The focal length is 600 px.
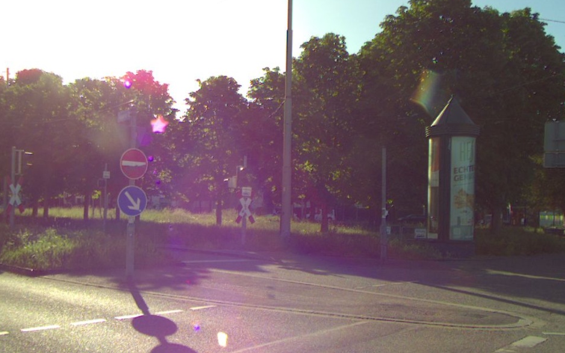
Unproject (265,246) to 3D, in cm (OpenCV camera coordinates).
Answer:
(-67, 249, 2228)

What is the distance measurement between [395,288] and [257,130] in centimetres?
1834

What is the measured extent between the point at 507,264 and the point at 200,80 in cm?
2201

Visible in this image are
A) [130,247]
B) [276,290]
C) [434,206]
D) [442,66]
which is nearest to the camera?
[276,290]

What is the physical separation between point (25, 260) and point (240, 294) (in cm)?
570

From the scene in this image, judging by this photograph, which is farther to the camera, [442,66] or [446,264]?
[442,66]

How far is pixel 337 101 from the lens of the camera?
37180 mm

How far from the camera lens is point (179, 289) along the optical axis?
1069 cm

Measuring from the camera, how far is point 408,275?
14879mm

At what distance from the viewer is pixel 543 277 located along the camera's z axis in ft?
51.4

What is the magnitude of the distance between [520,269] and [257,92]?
50.0 feet

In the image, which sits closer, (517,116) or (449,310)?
(449,310)

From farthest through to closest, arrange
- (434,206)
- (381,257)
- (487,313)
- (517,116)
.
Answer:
1. (517,116)
2. (434,206)
3. (381,257)
4. (487,313)

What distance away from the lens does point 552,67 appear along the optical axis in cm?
3774

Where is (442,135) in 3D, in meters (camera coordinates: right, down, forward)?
(5.32, -1.35, 22.07)

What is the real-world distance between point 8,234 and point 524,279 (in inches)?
525

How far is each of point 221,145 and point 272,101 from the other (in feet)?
25.1

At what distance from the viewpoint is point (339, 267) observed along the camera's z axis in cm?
1645

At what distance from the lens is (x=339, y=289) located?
11491mm

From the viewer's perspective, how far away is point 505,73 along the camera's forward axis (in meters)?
31.1

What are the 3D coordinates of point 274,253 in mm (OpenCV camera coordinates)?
(-311, 2504, 20495)

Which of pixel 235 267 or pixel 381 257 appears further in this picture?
pixel 381 257

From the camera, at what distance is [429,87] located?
31042mm
